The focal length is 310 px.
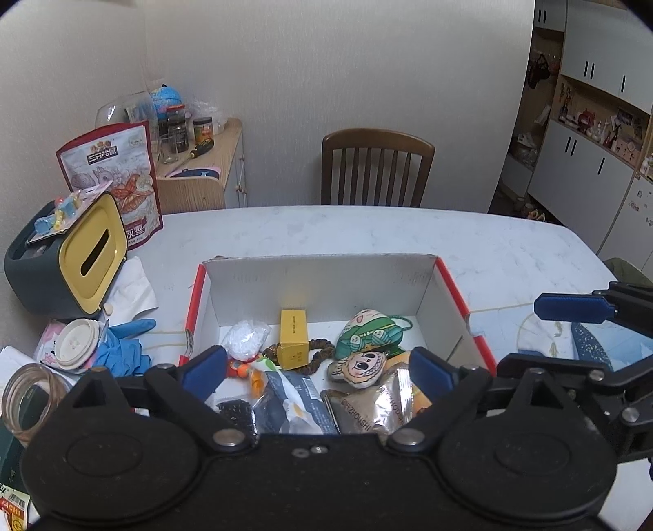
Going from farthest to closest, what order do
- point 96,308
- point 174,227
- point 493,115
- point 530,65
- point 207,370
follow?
1. point 530,65
2. point 493,115
3. point 174,227
4. point 96,308
5. point 207,370

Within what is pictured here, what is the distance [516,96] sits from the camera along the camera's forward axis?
102.9 centimetres

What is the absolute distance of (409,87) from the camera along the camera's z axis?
1.007 metres

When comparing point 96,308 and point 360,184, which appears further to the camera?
point 360,184

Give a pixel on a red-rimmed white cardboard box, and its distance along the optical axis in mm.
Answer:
(327,282), 356 mm

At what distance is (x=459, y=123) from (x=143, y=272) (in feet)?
4.351

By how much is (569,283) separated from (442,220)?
0.331 m

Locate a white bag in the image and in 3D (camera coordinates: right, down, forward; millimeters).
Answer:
(247, 340), at (-83, 69, 335)

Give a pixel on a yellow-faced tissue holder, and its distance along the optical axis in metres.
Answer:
[82, 253], 0.324 metres

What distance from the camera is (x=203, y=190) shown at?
1.900ft

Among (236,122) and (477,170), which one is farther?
(477,170)

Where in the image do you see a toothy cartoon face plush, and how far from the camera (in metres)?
(359, 366), 0.289 metres

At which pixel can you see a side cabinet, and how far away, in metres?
(190, 193), 0.576 metres

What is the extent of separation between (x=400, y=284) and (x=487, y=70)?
4.127 ft

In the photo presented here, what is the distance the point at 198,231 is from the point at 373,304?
0.357m

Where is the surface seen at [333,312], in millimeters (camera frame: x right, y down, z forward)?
(16, 42, 389)

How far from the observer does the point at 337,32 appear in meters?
0.831

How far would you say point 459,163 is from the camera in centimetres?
126.3

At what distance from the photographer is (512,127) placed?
3.750ft

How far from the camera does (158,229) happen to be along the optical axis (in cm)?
53.6

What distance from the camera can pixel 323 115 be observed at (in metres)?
1.055

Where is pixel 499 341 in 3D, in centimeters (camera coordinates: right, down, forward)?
(26.4, 9.1, 38.8)

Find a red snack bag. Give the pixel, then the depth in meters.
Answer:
(118,176), 0.408 meters
